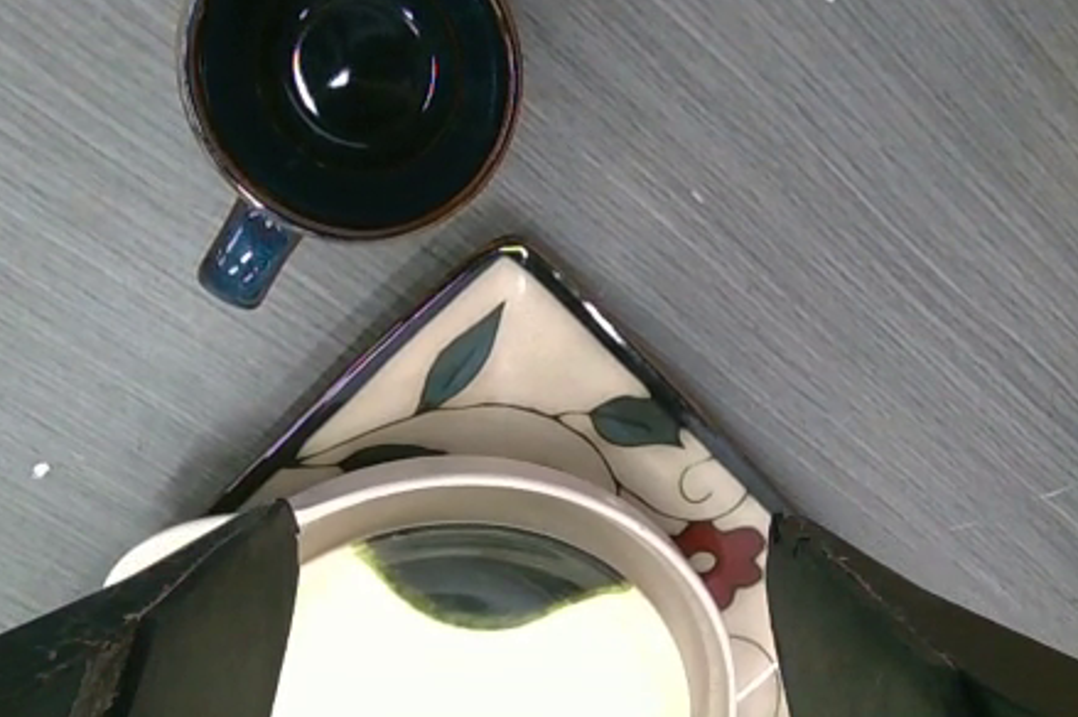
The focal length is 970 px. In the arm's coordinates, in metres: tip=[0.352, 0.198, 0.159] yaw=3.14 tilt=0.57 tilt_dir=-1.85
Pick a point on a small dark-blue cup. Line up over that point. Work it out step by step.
Small dark-blue cup: pixel (349, 35)
Spot straight below the gripper: (460, 338)
Offset right in the picture ≈ -0.025 m
Offset up in the picture ≈ 0.077 m
Picture right, in the arm's axes = (cos(yaw), sin(yaw)) = (cos(3.14), sin(3.14)) = (-1.000, 0.002)
Picture up, in the arm's axes = (-sin(yaw), cos(yaw)) = (-0.002, -1.000)
Move = offset right * picture right + offset up * picture up = -0.025 * (-1.000, 0.002) + 0.077 * (-0.002, -1.000) = (0.025, -0.077) m
Target = tip + move = (0.352, 0.198) + (0.025, -0.077) = (0.377, 0.121) m
Length of the move = sqrt(0.025^2 + (-0.077)^2) = 0.081 m
Lined up to begin with (within 0.02 m)? 0.081 >= 0.02, so no
